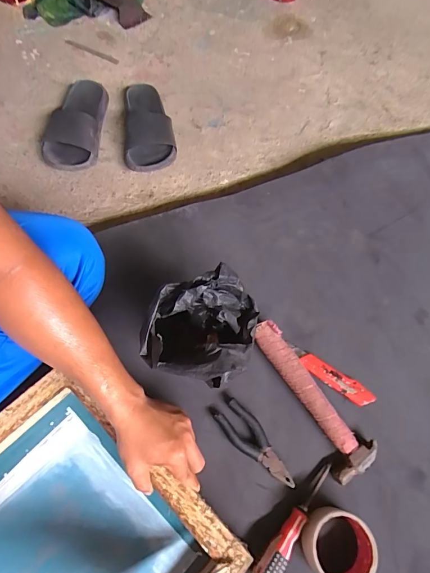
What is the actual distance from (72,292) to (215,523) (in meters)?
0.354

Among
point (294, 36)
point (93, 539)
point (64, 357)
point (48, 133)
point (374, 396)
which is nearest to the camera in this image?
point (64, 357)

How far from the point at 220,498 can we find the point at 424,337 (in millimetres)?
434

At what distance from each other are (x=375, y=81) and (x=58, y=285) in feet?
3.338

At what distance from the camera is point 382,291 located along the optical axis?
643 mm

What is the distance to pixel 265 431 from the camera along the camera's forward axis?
0.533 meters

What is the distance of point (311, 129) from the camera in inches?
34.21

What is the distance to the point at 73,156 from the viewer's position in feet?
2.323

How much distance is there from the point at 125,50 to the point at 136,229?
1.836 ft

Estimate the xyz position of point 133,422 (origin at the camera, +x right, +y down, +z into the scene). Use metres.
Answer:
(-0.104, 0.173, 0.438)

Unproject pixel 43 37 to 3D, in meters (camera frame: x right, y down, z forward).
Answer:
(-0.425, -0.618, 0.853)

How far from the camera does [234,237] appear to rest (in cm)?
67.5

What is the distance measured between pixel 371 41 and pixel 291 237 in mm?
717

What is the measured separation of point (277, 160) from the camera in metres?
0.816

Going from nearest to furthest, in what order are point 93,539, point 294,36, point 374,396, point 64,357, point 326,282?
point 64,357 < point 93,539 < point 374,396 < point 326,282 < point 294,36

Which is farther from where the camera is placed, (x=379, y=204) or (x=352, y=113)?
(x=352, y=113)

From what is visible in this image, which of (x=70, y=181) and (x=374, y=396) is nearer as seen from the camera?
(x=374, y=396)

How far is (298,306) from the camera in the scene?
632 mm

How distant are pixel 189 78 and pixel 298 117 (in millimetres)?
301

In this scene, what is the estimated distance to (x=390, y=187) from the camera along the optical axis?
2.370 ft

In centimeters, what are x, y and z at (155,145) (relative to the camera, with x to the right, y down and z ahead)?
(-13.0, -30.9, 75.0)

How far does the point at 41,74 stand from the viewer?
807 millimetres

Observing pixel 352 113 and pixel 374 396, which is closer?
pixel 374 396
